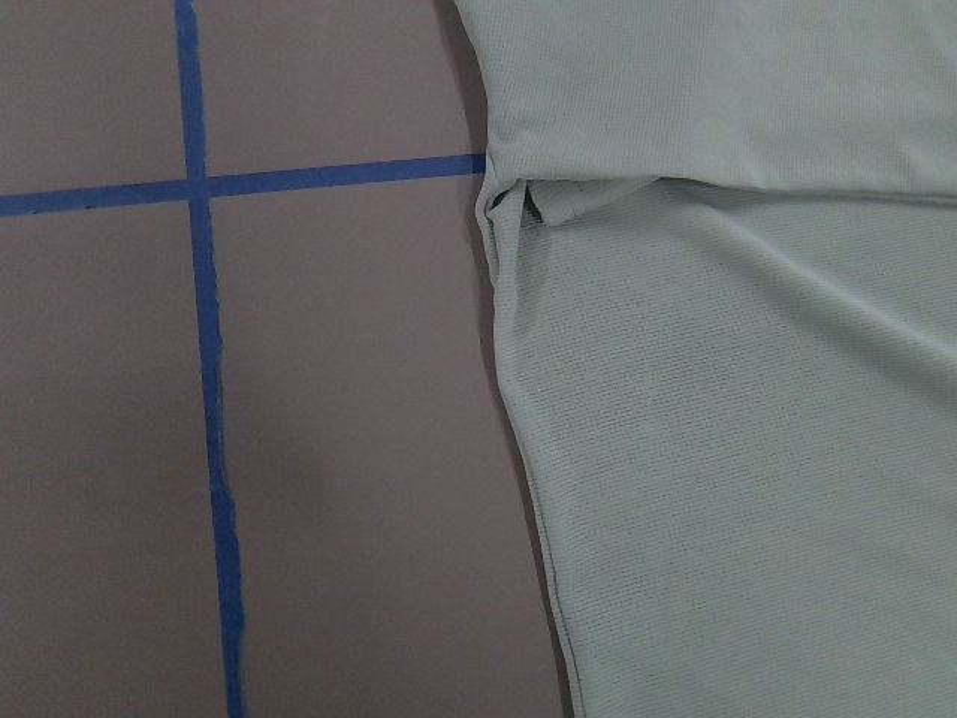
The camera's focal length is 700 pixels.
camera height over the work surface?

approximately 312 mm

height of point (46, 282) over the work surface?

approximately 0 mm

